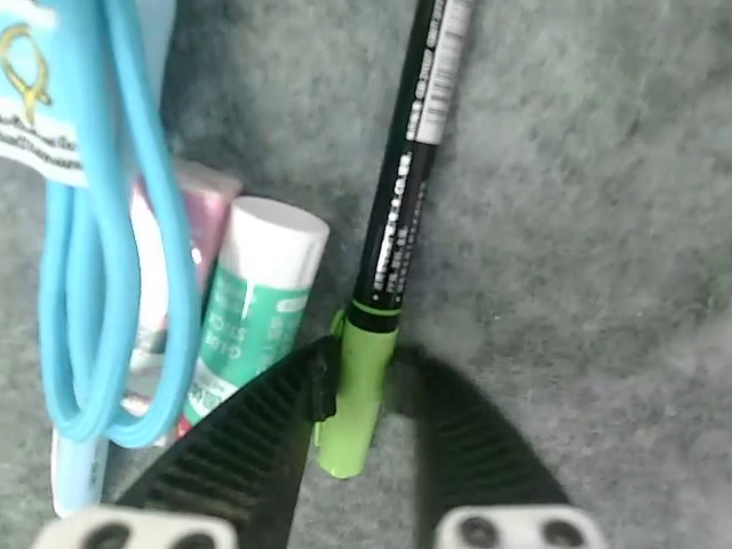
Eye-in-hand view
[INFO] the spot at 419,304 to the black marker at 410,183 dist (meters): 0.031
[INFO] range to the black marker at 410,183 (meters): 0.103
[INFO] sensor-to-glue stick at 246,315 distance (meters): 0.103
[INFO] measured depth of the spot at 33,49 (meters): 0.083
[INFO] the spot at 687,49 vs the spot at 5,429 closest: spot at 687,49
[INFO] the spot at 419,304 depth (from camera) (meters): 0.120
